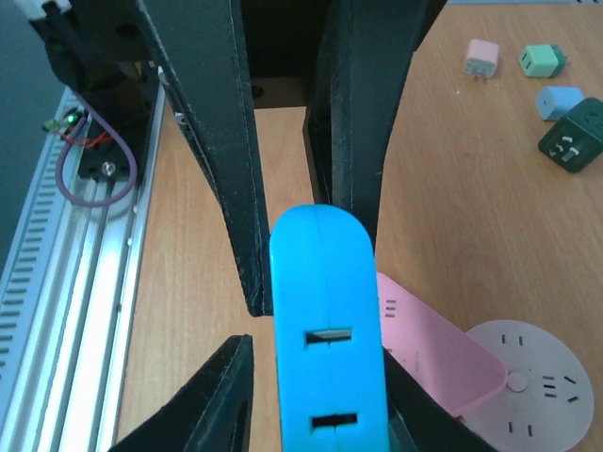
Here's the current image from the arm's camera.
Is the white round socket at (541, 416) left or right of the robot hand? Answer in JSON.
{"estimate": "right"}

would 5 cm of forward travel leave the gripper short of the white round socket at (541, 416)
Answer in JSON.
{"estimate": true}

